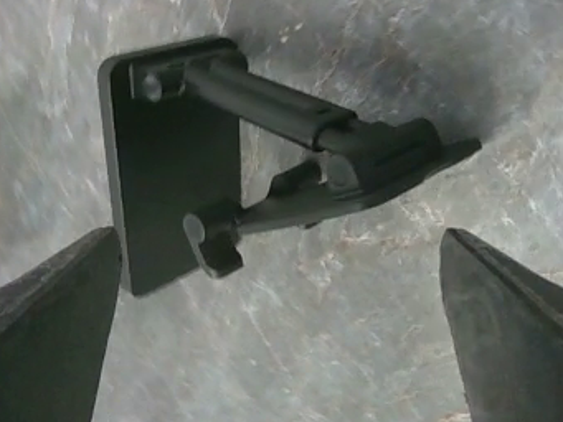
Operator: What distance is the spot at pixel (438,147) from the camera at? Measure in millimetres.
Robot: About 218 mm.
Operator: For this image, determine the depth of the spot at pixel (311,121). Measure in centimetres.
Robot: About 21.8 cm.
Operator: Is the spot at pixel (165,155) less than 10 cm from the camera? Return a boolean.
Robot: False
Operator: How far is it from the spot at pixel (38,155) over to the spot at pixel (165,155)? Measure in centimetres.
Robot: About 25.2 cm.
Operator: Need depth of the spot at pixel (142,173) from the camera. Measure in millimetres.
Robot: About 279 mm.
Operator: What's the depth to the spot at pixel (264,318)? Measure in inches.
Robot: About 14.0 in.
